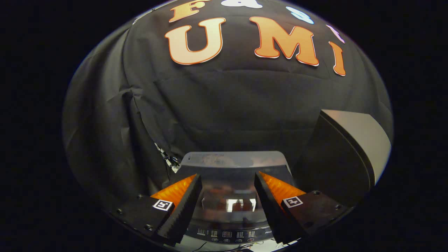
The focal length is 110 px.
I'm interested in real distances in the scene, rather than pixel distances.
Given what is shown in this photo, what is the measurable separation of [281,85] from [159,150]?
0.908m

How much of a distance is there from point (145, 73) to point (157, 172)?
0.797 metres

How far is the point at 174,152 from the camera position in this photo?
0.800m

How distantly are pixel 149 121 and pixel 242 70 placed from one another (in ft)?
2.062

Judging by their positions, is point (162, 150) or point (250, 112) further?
point (162, 150)

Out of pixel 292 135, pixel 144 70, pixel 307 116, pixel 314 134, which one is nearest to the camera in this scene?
pixel 314 134

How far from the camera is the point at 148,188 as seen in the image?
23.60 inches

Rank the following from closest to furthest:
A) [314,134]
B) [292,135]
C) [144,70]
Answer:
[314,134] < [144,70] < [292,135]

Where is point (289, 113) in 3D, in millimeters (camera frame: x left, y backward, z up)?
(-362, -592, 111)

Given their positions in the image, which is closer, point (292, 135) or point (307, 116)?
point (307, 116)

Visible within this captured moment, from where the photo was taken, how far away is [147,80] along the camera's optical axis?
1.615 ft

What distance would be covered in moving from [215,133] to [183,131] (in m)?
0.230

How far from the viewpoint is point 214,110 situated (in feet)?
2.051

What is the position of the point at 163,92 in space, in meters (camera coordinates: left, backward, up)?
(0.379, -0.573, 0.262)

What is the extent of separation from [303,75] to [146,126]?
38.38 inches

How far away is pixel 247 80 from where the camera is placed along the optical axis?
0.507 meters

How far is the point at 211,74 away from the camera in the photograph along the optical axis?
50.3 cm

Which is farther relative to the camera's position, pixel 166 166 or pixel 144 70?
pixel 166 166

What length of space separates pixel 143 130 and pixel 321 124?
85.6cm

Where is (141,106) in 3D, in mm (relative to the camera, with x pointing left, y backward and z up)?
(505, -520, 164)

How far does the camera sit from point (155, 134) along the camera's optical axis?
2.148ft

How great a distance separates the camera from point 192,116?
665 millimetres

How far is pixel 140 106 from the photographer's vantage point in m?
0.518
